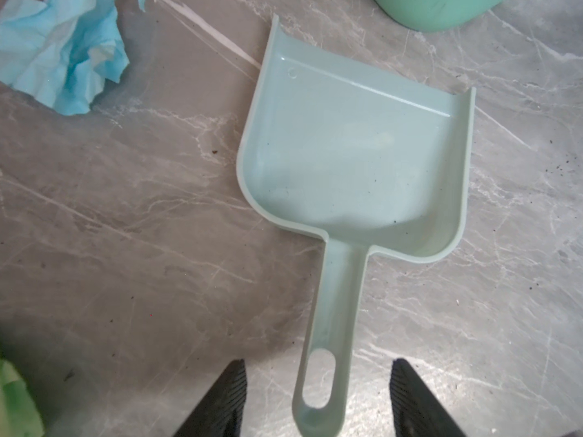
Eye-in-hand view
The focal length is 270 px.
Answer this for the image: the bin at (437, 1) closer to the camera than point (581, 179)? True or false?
True.

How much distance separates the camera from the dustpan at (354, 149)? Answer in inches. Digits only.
6.4

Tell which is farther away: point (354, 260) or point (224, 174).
point (224, 174)

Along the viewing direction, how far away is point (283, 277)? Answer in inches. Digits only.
5.9

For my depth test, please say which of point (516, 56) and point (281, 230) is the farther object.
point (516, 56)

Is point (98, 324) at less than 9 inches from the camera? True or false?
True.

